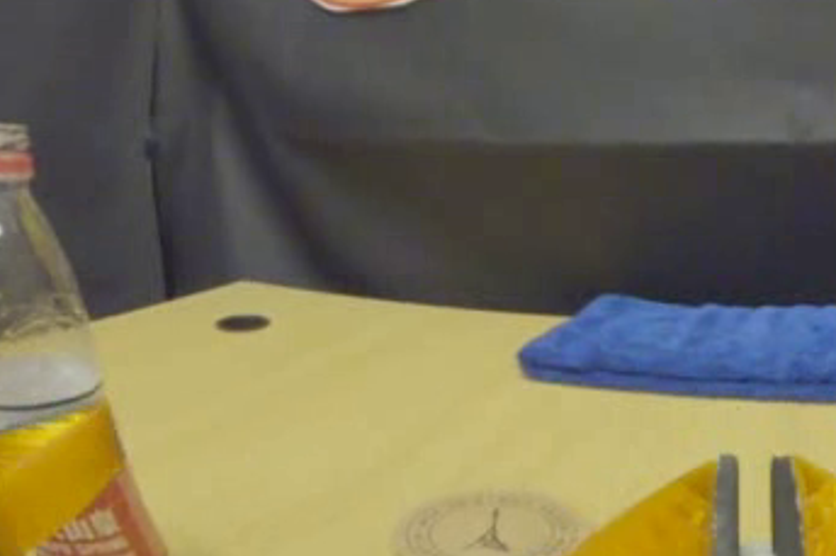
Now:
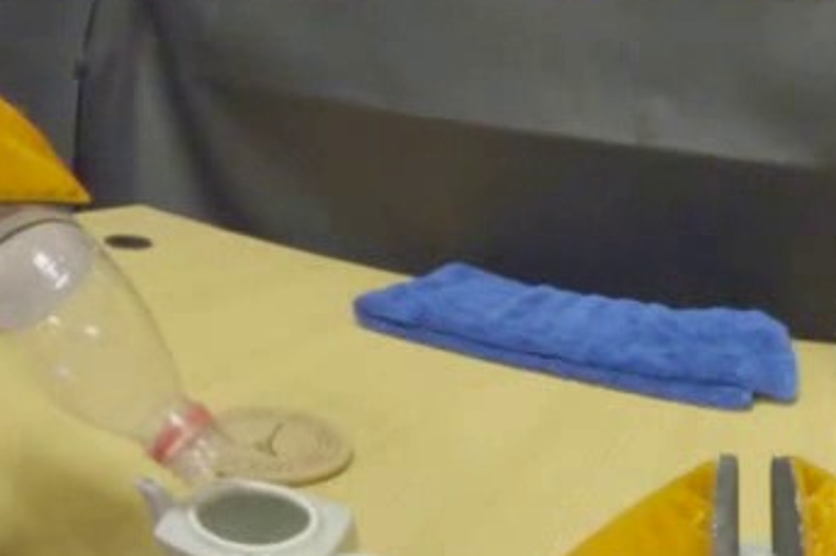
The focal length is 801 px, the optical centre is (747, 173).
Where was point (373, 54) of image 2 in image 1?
[479, 83]
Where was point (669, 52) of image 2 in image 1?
[806, 39]
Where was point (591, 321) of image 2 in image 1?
[782, 333]
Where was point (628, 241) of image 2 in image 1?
[797, 244]
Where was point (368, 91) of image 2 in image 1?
[480, 122]
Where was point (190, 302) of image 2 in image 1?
[330, 380]
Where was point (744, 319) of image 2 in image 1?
out of view
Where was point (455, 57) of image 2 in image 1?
[573, 73]
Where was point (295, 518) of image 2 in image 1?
out of view
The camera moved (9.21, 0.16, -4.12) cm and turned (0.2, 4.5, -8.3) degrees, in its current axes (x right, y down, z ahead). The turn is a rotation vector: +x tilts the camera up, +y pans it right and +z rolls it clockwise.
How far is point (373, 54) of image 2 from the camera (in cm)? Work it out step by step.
In image 1: (479, 83)
Lens distortion: too large to triangulate
Depth by eye ≈ 79.3 cm
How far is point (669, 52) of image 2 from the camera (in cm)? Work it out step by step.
In image 1: (806, 39)
Lens distortion: too large to triangulate
Depth by eye ≈ 73.6 cm
